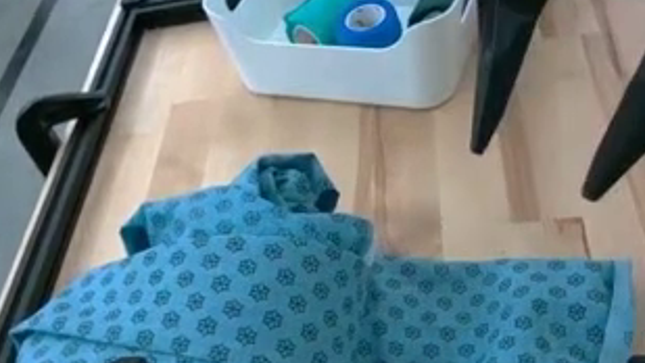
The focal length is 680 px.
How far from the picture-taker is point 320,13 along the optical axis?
0.537 meters

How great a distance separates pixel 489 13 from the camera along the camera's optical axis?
0.262 meters

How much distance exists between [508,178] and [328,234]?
16.0 centimetres

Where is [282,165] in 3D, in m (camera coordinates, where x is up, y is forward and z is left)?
(0.008, 0.376, 0.022)

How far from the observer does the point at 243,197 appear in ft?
1.141

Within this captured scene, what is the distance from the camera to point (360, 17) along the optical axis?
1.690 ft

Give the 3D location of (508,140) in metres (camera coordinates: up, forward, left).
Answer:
(0.027, 0.470, -0.128)

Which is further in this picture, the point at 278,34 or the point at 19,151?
the point at 19,151

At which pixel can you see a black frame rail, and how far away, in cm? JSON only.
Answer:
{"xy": [63, 153], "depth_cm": 53.5}

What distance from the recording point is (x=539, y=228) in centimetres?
41.4

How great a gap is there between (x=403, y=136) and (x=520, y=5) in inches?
9.93

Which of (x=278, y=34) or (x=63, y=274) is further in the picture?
(x=278, y=34)

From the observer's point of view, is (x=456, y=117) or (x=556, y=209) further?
(x=456, y=117)

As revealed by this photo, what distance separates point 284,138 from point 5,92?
1958 millimetres

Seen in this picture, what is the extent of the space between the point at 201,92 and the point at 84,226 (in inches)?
6.01

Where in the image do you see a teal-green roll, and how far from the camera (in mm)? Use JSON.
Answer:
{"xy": [324, 17], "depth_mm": 535}

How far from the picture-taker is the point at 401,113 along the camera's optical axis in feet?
1.676

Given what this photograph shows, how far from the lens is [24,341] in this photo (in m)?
0.350

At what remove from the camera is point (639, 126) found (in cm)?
25.4
